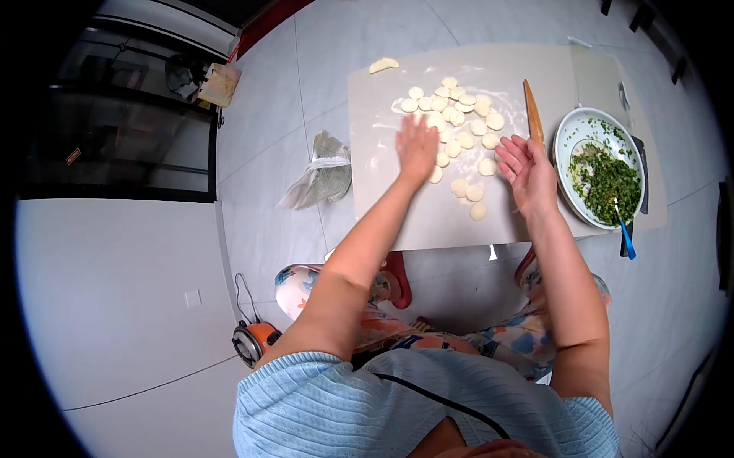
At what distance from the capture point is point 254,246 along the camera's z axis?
116.7cm

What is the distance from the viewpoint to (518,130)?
0.38 meters

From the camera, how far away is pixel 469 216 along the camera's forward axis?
42.8cm

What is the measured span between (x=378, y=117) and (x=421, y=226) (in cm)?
27.2

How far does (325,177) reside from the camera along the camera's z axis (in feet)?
2.39

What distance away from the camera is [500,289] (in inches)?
28.14

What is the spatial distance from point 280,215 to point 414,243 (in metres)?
0.79

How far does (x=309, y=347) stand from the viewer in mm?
221

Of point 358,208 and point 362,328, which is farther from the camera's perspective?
point 358,208

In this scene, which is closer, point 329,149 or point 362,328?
point 362,328

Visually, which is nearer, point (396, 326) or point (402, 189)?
point (402, 189)

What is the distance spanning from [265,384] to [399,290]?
0.62 m

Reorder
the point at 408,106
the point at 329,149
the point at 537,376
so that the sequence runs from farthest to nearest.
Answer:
the point at 329,149 > the point at 408,106 > the point at 537,376

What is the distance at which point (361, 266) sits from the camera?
351mm

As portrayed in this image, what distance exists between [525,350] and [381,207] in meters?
0.38

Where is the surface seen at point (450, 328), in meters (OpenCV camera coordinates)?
(0.271, 0.338, 0.794)

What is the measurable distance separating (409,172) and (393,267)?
0.44 m

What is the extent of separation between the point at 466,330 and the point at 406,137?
68.1 cm

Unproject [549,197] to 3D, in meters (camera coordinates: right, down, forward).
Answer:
(0.232, -0.051, 0.252)

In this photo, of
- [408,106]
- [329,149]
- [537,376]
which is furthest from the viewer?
[329,149]

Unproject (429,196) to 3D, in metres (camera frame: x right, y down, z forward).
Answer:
(0.107, -0.078, 0.461)

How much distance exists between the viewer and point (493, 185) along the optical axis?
0.41 metres

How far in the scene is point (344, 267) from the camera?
347mm
